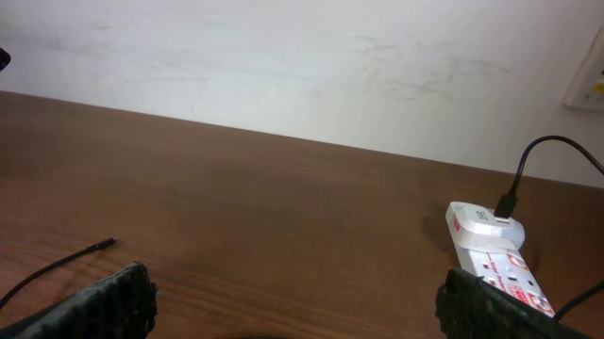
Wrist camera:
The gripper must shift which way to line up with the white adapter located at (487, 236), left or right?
right
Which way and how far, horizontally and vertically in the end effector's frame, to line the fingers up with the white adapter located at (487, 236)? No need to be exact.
right 8 inches and down 5 inches
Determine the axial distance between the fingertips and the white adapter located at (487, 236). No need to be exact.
approx. 8 inches
